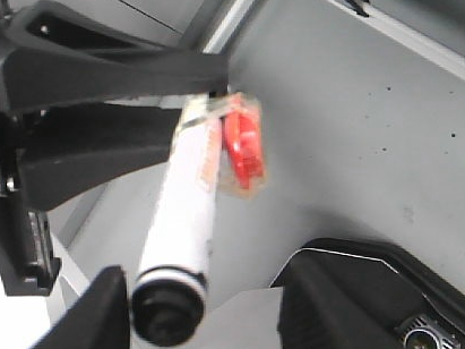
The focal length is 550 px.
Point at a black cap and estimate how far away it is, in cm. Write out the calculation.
Pixel: (166, 308)
Opposite edges: (134, 316), (202, 309)
Size in the image = √((202 - 134)² + (316 - 309)²) = 68 px
Real size ≈ 1.4 cm
Distance from the camera = focal length × real size / size in the image = 550 × 1.4 / 68 = 11.3 cm
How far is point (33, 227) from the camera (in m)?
0.220
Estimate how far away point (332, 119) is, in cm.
115.9
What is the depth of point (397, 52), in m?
1.102
